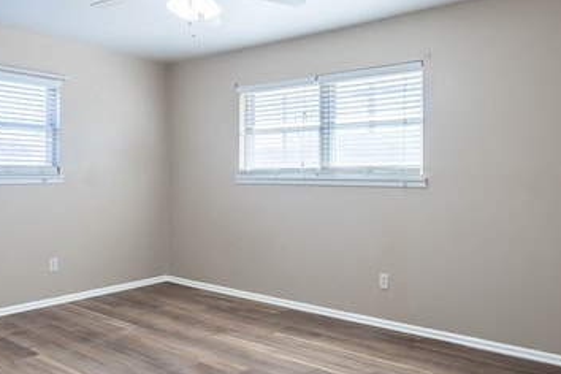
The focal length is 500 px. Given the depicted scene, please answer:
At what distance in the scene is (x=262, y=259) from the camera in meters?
4.73

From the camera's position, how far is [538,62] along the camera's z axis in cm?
313

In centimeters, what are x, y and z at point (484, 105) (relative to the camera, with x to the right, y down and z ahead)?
(141, -56, 337)

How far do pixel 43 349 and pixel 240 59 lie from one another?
9.96ft

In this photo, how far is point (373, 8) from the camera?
364 cm

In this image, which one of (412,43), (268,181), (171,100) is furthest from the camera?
(171,100)

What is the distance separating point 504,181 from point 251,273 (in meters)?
2.53

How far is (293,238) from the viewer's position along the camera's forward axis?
14.7 feet

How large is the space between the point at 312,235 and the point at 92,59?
108 inches

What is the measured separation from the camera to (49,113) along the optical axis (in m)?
4.67

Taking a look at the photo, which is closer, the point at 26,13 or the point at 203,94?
the point at 26,13

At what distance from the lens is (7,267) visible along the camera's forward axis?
4.38m

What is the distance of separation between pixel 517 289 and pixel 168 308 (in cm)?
290

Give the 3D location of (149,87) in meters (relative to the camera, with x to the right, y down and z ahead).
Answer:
(-1.39, -1.06, 5.43)

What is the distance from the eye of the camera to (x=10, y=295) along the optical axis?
440 cm

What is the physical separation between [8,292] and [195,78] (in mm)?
2685

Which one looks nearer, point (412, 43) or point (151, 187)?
point (412, 43)

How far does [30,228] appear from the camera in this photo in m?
4.55

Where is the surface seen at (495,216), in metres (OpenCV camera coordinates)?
(1.47, 0.20, 3.31)

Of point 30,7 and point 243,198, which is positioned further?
point 243,198

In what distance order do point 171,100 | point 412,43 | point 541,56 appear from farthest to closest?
point 171,100
point 412,43
point 541,56

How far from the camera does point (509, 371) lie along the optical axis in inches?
116

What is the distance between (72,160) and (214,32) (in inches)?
72.4
